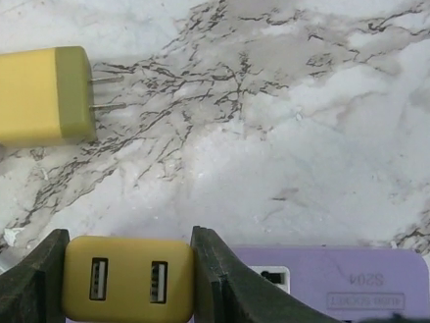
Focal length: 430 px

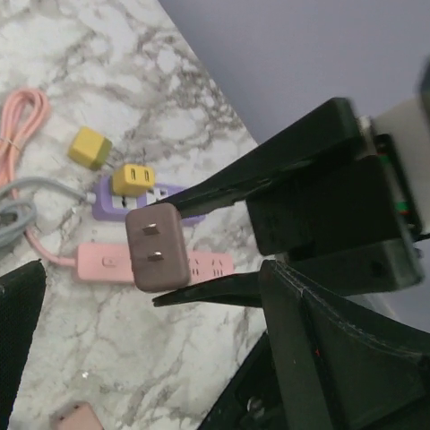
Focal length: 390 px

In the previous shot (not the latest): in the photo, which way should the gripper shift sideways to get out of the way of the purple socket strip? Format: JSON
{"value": "left"}
